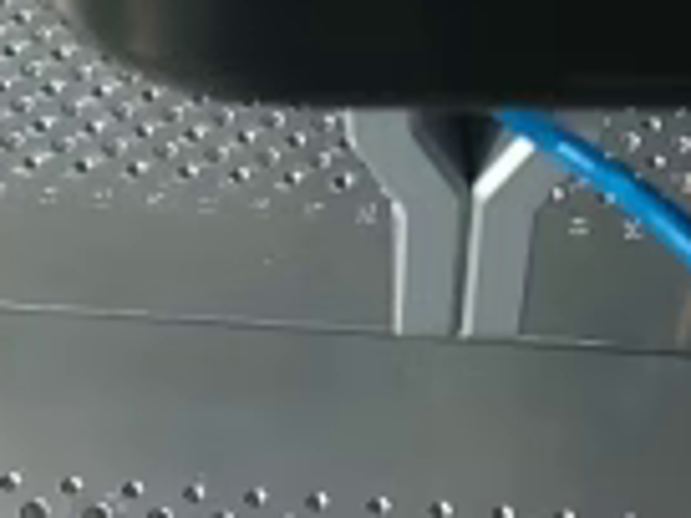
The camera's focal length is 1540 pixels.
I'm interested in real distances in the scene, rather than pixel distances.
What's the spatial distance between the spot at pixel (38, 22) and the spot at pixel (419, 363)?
0.229 m
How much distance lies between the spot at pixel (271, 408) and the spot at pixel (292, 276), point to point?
0.057 m
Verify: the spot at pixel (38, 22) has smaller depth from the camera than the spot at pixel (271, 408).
no
